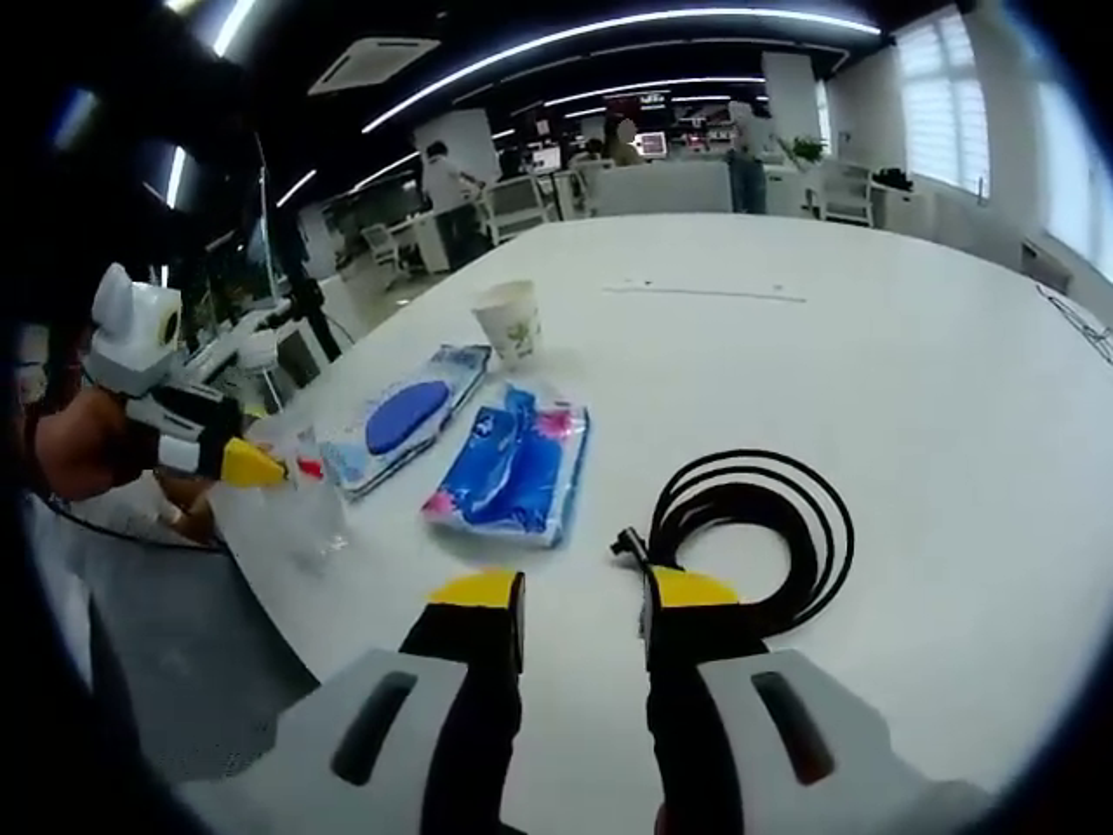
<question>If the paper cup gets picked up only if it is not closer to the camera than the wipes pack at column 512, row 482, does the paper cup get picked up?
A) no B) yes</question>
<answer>B)</answer>
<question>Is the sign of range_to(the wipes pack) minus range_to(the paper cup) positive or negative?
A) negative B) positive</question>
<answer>A)</answer>
